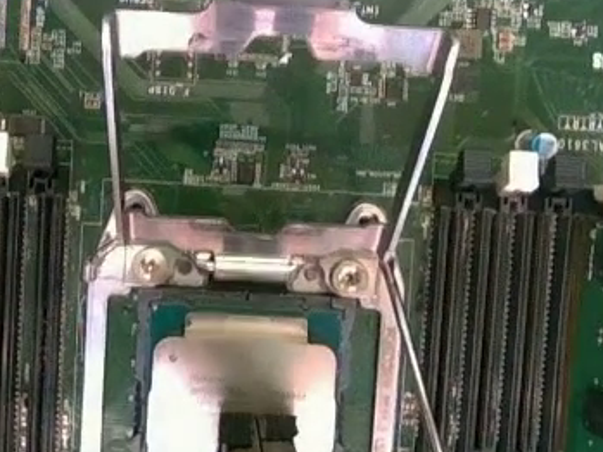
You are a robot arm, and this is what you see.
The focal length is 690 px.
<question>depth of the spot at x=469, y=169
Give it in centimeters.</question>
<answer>about 15.1cm</answer>
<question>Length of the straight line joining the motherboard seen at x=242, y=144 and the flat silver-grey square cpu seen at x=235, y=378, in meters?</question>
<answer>about 0.055m</answer>
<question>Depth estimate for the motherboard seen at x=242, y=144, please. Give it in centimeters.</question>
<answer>about 16.3cm</answer>
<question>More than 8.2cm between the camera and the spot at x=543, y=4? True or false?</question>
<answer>true</answer>
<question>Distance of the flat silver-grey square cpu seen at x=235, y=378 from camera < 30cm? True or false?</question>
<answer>true</answer>
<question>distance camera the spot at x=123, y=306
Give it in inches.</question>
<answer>about 6.3in</answer>
